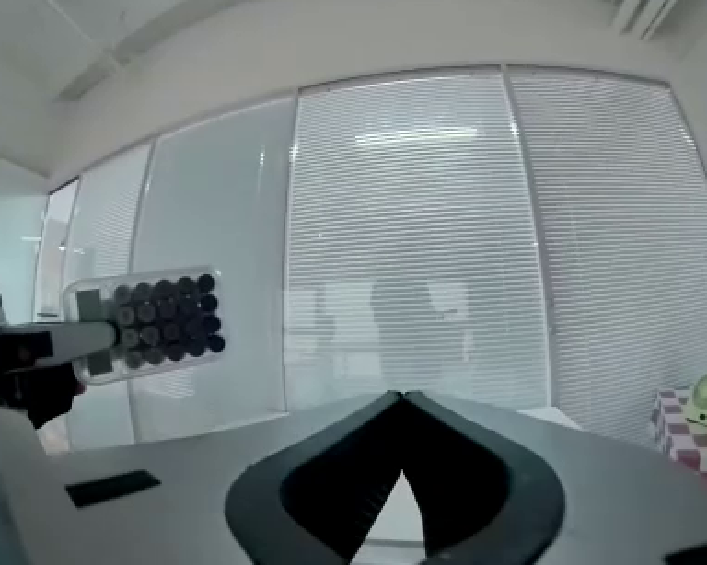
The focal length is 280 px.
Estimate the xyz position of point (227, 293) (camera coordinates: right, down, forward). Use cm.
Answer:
(-55.7, 5.4, 122.6)

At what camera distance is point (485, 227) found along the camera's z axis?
0.960 metres

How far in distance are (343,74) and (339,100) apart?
14.9 centimetres

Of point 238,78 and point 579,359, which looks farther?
point 238,78

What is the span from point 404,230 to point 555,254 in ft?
1.968

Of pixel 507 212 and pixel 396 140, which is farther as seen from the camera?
pixel 396 140

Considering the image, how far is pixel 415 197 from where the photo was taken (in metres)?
1.040

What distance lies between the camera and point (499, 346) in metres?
0.920

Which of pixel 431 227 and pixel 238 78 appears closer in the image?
pixel 431 227

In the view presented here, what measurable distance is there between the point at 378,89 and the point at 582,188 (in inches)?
40.40

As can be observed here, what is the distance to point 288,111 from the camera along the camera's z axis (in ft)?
4.041

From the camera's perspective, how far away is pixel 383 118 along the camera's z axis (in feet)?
3.612

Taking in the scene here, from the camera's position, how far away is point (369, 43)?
3.720 feet

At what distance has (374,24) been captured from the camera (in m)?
1.139

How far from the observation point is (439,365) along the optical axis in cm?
97.5

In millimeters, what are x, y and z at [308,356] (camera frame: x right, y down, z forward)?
(-179, 288, 1105)

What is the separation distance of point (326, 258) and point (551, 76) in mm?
1369

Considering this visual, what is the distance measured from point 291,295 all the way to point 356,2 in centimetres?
169.2

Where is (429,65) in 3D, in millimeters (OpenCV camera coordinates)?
(320, -1016, 1038)

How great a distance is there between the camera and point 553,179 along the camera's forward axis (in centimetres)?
88.9

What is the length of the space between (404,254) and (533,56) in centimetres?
118.9
